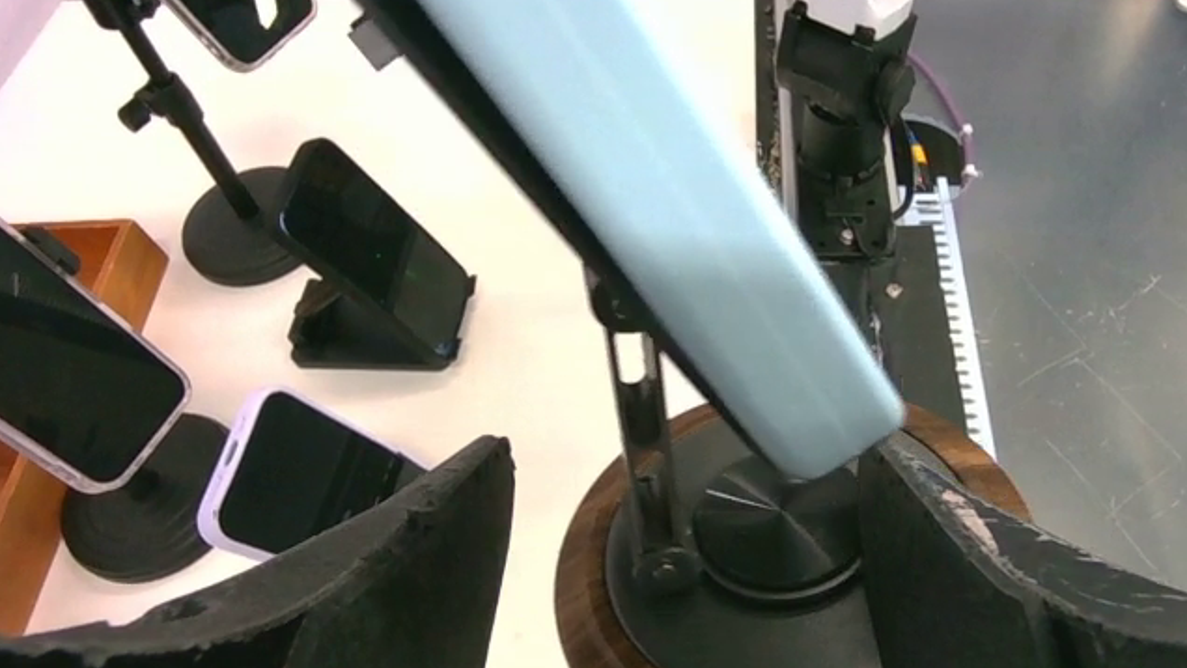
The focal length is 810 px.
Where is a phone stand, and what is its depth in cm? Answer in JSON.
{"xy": [346, 334], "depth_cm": 56.1}
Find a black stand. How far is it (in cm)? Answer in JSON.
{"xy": [236, 256], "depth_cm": 60.4}
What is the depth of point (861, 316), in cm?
56.6
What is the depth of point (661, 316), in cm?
6.1
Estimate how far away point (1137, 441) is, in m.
0.51
